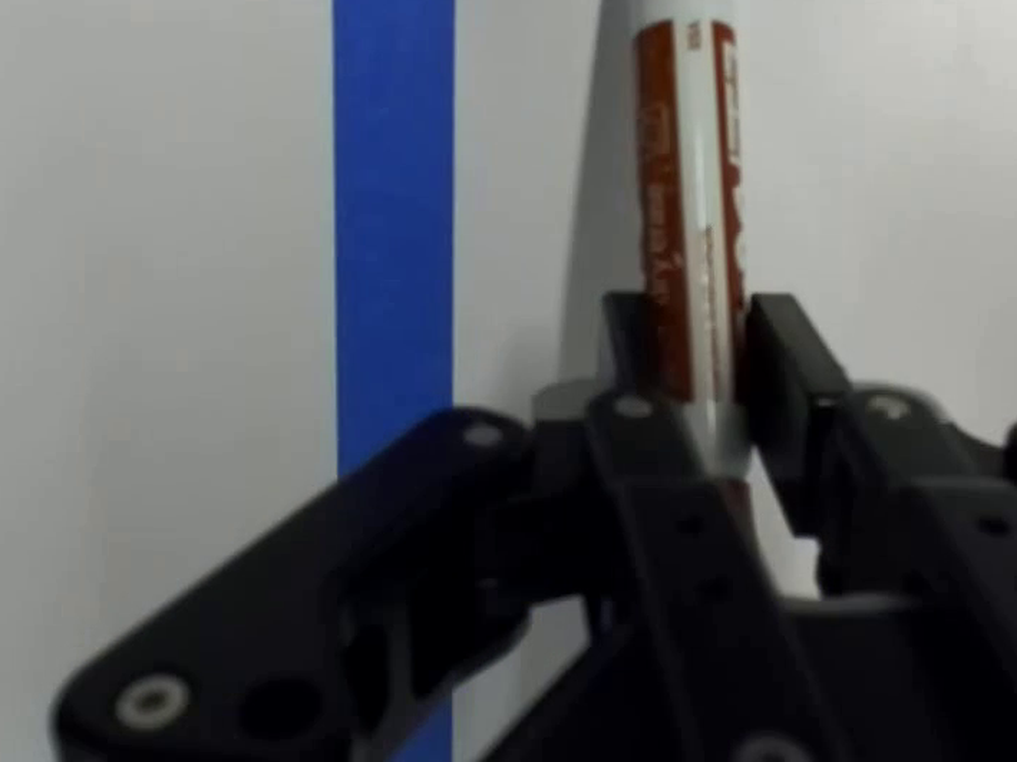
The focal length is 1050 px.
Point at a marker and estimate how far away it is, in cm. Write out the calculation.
Position in the image: (686, 53)
Edges: (641, 206), (739, 202)
Span in pixels = sqrt((739 - 641)^2 + (206 - 202)^2) = 98 px
Actual span ≈ 1.5 cm
Distance from the camera = focal length * actual span / span in pixels = 1050 * 1.5 / 98 = 16.1 cm
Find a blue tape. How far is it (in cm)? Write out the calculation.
Position in the image: (379, 178)
Edges: (334, 100), (452, 100)
Span in pixels = 452 - 334 = 118 px
Actual span ≈ 2.3 cm
Distance from the camera = focal length * actual span / span in pixels = 1050 * 2.3 / 118 = 20.5 cm
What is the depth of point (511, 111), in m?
0.203
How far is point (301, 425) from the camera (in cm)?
21.4
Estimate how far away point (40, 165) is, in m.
0.210
